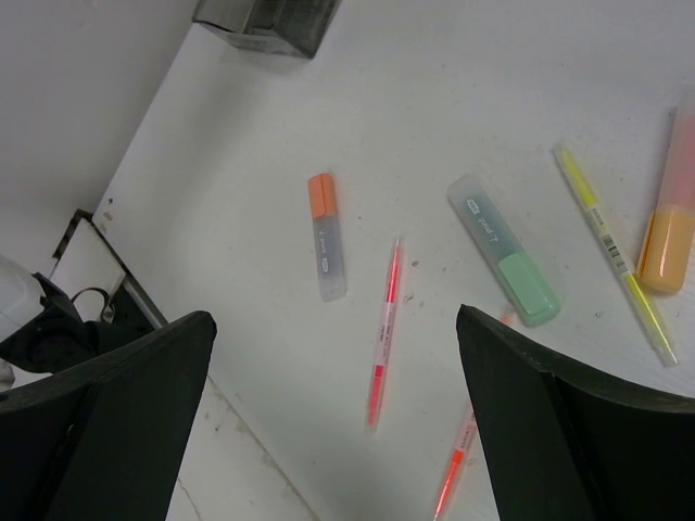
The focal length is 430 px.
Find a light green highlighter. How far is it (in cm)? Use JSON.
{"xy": [527, 288], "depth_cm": 26.9}
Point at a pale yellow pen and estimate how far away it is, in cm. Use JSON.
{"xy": [645, 306], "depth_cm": 23.9}
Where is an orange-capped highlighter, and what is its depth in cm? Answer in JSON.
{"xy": [321, 187], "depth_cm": 39.1}
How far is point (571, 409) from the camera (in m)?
0.07
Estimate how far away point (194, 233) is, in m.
0.50
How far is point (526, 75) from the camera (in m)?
0.32
